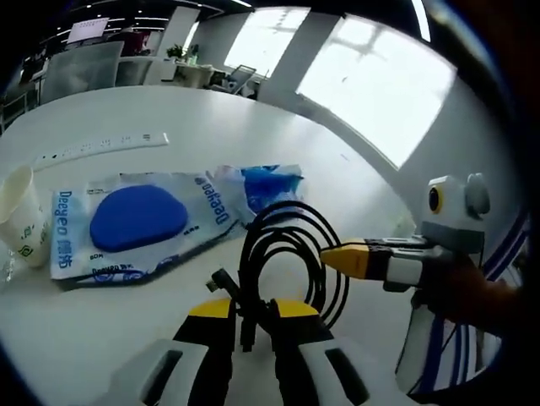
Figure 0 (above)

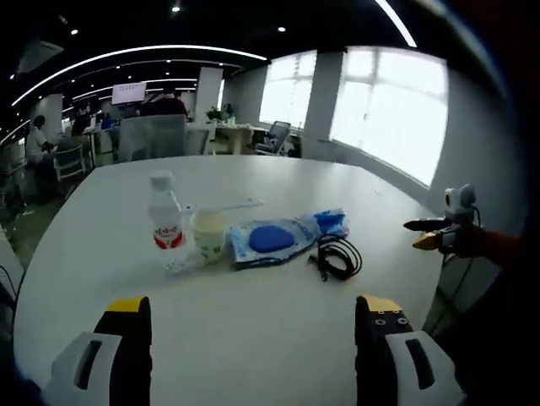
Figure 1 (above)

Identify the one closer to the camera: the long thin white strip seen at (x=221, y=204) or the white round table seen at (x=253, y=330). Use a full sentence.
In the comparison between the long thin white strip seen at (x=221, y=204) and the white round table seen at (x=253, y=330), the closer to the camera is the white round table.
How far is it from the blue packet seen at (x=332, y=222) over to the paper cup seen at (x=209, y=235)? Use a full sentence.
The Euclidean distance from the blue packet seen at (x=332, y=222) to the paper cup seen at (x=209, y=235) measures 33.4cm.
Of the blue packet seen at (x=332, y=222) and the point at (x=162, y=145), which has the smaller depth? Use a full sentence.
When the blue packet seen at (x=332, y=222) and the point at (x=162, y=145) are compared by distance to the camera, the closer is the blue packet seen at (x=332, y=222).
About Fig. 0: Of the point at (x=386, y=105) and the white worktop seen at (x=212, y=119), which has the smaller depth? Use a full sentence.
Comparing how far the point at (x=386, y=105) and the white worktop seen at (x=212, y=119) are from the camera, the nearer is the white worktop seen at (x=212, y=119).
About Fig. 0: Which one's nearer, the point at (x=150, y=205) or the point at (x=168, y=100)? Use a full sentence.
Of the point at (x=150, y=205) and the point at (x=168, y=100), the camera is closer to the point at (x=150, y=205).
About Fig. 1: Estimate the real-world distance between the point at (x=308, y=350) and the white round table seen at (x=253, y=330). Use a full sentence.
Measured point to point, the point at (x=308, y=350) and the white round table seen at (x=253, y=330) are 9.1cm apart.
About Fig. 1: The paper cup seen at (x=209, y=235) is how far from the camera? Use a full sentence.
The photo places the paper cup seen at (x=209, y=235) at a depth of 29.2cm.
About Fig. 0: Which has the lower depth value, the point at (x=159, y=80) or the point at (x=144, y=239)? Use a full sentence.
Of the point at (x=159, y=80) and the point at (x=144, y=239), the lower depth value goes to the point at (x=144, y=239).
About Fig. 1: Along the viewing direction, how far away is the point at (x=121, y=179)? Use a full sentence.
As far as I can tell, the point at (x=121, y=179) is 60.3cm from the camera.
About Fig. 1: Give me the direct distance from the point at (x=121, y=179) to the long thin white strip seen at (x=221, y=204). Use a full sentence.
The 3D distance between the point at (x=121, y=179) and the long thin white strip seen at (x=221, y=204) comes to 54.2cm.
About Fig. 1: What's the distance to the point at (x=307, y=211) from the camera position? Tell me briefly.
Measured from the camera, the point at (x=307, y=211) is 53.3cm away.
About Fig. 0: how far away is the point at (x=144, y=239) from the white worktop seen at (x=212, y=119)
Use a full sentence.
A straight line from the white worktop seen at (x=212, y=119) to the point at (x=144, y=239) would be 38.0cm long.
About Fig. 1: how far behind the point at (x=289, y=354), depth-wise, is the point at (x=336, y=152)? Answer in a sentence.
The distance from the camera to the point at (x=336, y=152) minus the distance to the point at (x=289, y=354) comes out to 230.9cm.
